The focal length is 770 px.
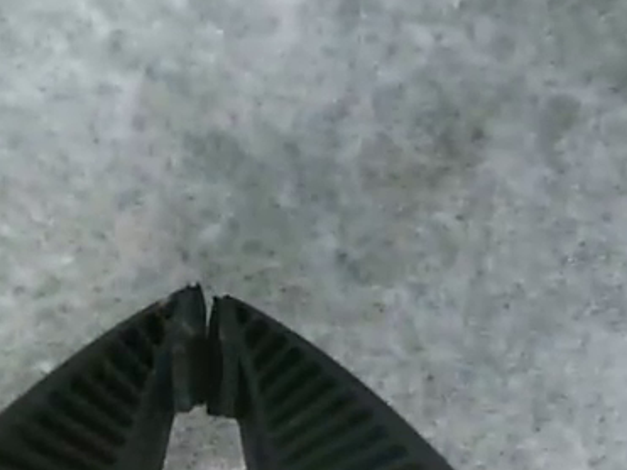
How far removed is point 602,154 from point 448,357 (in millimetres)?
44

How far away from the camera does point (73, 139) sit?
0.12 metres

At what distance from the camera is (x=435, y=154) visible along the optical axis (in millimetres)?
127

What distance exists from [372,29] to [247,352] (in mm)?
52

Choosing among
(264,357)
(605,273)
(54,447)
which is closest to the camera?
(54,447)

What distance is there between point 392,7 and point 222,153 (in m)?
0.04

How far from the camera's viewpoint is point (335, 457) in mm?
94

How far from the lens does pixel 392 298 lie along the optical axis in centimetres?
13.6

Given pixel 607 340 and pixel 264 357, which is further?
pixel 607 340

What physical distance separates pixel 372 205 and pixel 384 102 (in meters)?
0.02

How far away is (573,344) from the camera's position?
145mm

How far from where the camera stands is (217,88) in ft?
0.38

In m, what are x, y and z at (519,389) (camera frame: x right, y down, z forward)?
(0.037, 0.028, 0.147)

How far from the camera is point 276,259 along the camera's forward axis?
0.13m

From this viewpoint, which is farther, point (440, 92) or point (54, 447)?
point (440, 92)

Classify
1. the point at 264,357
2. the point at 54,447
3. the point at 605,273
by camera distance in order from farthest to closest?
the point at 605,273, the point at 264,357, the point at 54,447

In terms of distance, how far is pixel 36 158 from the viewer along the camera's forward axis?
0.12 metres

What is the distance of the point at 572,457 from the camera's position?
154mm

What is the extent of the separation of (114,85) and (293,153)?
3.0cm

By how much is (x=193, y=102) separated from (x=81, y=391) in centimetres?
4.6

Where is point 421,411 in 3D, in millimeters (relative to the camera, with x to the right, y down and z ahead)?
(20, 32, 146)

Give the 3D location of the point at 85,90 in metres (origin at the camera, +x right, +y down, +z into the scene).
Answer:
(-0.035, -0.022, 0.114)

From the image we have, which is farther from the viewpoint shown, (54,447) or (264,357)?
(264,357)
